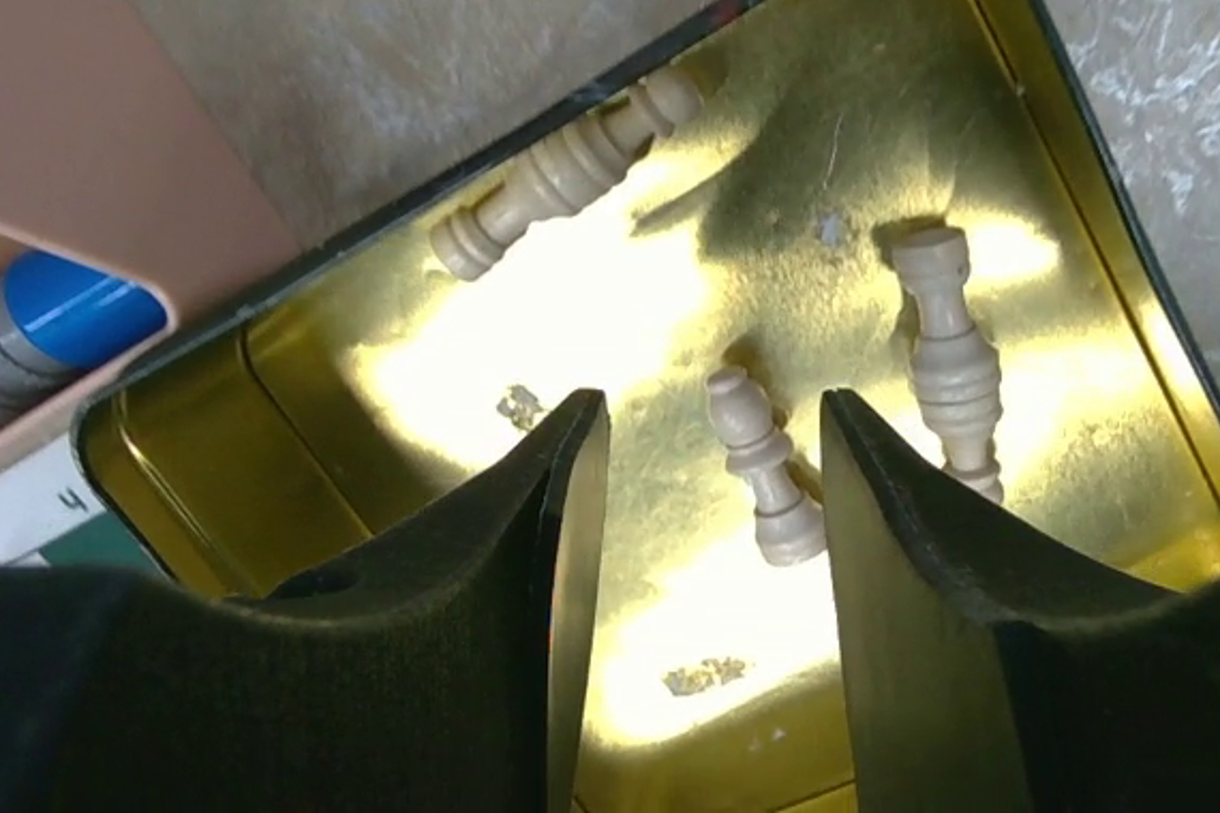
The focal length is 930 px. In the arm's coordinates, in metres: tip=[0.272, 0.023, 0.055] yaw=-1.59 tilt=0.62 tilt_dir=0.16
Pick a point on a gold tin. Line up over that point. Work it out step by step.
Gold tin: pixel (362, 384)
Where the gripper would land: (743, 328)
Gap right in the picture ≈ -0.083 m
Gap up in the picture ≈ -0.016 m
Picture right, in the arm's axes = (cos(yaw), sin(yaw)) = (cos(-1.59), sin(-1.59)) = (-0.019, -1.000)
Picture up, in the arm's axes = (-sin(yaw), cos(yaw)) = (1.000, -0.019)
Move = gap right × picture right + gap up × picture up = -0.083 × (-0.019, -1.000) + (-0.016) × (1.000, -0.019) = (-0.014, 0.083) m
Target = tip + move = (0.272, 0.023) + (-0.014, 0.083) = (0.258, 0.106) m
Length of the move = √((-0.014)² + 0.083²) = 0.084 m
Lined up before the move (within 0.02 m)? 0.084 ≥ 0.02, so no
